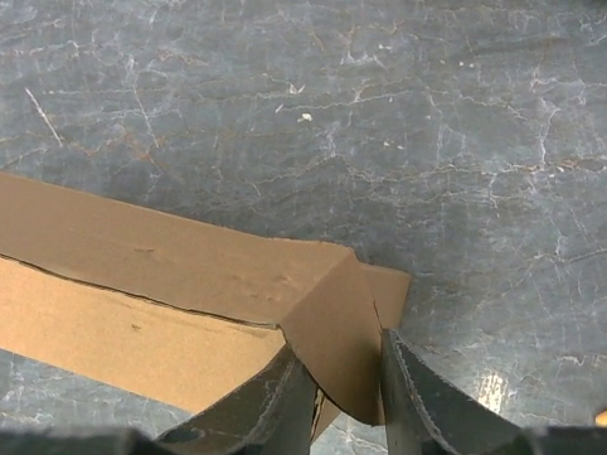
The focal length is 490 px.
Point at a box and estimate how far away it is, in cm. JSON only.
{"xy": [168, 308], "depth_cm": 15.7}
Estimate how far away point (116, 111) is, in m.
0.397
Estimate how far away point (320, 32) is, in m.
0.371
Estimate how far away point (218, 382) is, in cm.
16.4
